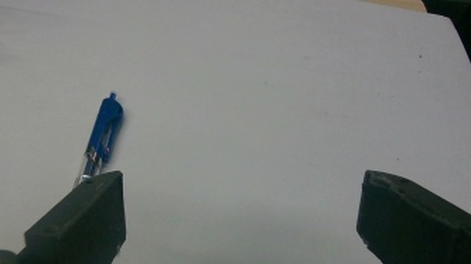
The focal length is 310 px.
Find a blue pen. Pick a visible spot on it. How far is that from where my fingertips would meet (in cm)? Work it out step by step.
Where the fingertips would meet: pixel (237, 186), depth ≈ 11.2 cm
Blue pen: pixel (108, 123), depth ≈ 19.9 cm
Ahead = object depth − fingertip depth = 19.9 − 11.2 = 8.7 cm
Right of the fingertips ≈ -7.7 cm
Down from the fingertips ≈ -3.6 cm
Straight-line distance = √(ahead² + right² + down²) = √(8.7² + (-7.7)² + (-3.6)²) = 12.2 cm
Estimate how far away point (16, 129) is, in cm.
20.5
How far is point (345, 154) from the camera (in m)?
0.197
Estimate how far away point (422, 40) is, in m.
0.278
